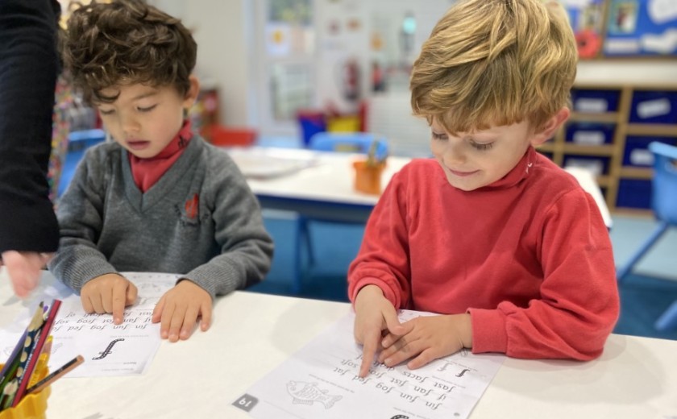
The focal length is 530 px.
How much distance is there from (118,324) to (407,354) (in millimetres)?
424

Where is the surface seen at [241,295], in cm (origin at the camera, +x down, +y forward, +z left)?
(14, 88, 16)

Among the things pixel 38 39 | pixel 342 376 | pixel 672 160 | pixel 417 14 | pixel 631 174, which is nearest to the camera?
pixel 342 376

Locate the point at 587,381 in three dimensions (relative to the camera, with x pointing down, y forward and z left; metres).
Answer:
(0.21, 0.65, -0.31)

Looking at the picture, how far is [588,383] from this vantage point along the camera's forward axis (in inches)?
25.3

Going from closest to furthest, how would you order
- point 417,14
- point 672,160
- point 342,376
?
1. point 342,376
2. point 672,160
3. point 417,14

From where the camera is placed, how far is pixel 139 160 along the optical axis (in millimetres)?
1062

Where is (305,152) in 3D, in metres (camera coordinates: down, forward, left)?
(-0.25, 2.32, 0.15)

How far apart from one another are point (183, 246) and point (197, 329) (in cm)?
32

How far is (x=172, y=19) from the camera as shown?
3.33ft

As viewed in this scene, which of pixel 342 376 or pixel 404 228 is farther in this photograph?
pixel 404 228

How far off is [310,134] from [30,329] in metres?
3.69

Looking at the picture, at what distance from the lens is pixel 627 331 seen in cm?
209

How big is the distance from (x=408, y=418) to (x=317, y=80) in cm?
438

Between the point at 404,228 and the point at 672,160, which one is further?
the point at 672,160

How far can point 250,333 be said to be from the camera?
756 mm

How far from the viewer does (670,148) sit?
215 centimetres

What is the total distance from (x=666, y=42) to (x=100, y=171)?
12.5ft

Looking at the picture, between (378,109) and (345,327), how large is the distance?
12.1 feet

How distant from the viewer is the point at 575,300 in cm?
71

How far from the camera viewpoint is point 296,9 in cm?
466

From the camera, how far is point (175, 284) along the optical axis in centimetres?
90
